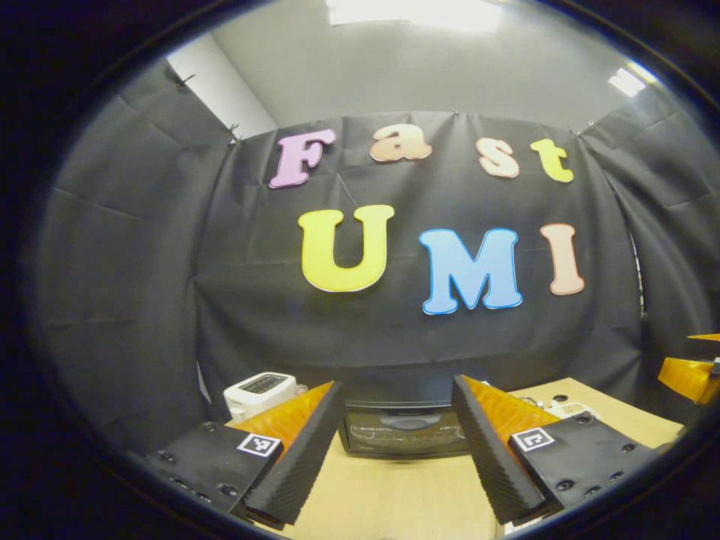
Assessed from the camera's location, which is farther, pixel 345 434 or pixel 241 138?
pixel 241 138

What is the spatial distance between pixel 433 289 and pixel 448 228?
0.857ft

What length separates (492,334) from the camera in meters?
0.715

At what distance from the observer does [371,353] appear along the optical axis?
2.535 ft

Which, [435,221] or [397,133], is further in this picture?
[397,133]

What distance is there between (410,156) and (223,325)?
1.119 m

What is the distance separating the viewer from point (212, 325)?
2.762ft

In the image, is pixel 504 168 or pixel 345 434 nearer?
pixel 345 434

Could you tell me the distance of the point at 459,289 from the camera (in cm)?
76.7

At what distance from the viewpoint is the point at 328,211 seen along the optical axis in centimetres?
89.5

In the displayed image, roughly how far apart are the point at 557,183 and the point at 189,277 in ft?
5.657

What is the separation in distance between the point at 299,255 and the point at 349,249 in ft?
0.624

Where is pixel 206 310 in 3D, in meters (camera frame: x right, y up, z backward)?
(-0.652, -0.183, -0.847)

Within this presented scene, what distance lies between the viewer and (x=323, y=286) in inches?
32.54

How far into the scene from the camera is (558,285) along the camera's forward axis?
69.6 cm

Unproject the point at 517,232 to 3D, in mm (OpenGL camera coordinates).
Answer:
(609, 171, -778)

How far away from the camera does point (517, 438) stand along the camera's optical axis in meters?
0.053

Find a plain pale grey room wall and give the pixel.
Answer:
(435, 75)
